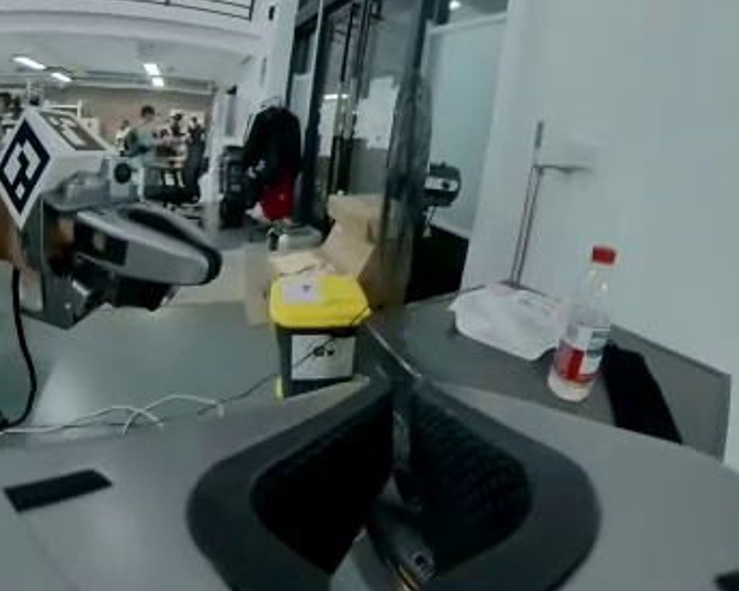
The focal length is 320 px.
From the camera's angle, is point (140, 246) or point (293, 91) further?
point (293, 91)

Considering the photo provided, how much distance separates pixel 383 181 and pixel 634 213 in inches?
70.54

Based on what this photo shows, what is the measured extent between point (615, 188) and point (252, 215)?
3755 mm

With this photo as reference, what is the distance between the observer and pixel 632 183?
2.449 ft

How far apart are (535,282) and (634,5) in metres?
1.00

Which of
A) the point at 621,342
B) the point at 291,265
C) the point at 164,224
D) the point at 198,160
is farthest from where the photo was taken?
the point at 198,160

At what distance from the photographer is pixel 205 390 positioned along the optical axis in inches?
61.09

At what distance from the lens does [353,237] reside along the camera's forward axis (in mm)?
1795

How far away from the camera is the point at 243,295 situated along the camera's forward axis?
7.890 feet

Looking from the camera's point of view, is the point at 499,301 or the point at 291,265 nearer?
the point at 499,301

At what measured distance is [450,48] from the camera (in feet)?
5.18

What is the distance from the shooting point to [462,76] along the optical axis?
1554 millimetres

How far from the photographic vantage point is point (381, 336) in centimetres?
60.0

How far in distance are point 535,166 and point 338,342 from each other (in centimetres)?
97.7

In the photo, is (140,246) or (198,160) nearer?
(140,246)

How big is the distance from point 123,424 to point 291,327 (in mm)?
895

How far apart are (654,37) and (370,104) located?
2098 mm

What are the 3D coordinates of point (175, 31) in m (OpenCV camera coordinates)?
(-2.933, -3.585, 3.410)

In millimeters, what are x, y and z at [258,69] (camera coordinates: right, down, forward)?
(-1698, -3179, 3954)

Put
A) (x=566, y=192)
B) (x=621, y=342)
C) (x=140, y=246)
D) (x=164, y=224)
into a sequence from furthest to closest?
(x=566, y=192) > (x=621, y=342) > (x=164, y=224) > (x=140, y=246)

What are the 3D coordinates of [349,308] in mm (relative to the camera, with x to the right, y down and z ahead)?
(-79, 51, 1282)

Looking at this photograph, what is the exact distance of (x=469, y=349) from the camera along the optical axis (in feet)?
1.88

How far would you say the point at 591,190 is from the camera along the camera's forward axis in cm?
85.8
